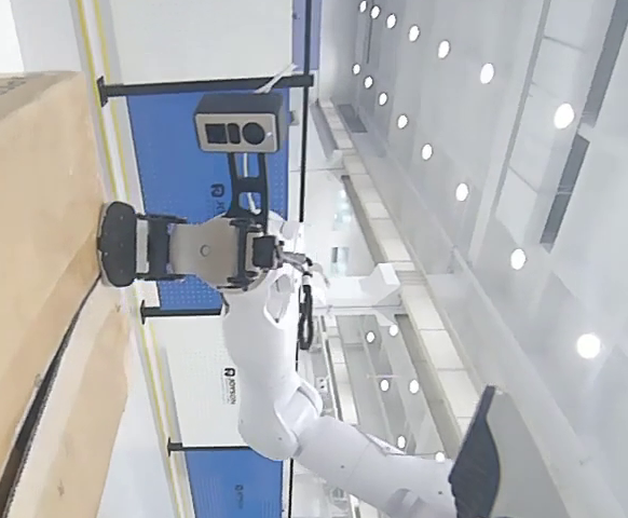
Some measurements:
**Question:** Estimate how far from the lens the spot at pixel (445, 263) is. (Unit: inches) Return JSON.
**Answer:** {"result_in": 283.2}

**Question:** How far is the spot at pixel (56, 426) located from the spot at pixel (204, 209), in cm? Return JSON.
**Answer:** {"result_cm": 303.9}

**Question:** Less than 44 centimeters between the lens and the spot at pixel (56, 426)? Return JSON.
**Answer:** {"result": true}

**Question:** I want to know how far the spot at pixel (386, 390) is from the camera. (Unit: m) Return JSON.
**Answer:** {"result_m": 6.595}

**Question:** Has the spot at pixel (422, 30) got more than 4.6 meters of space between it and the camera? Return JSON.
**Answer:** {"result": true}

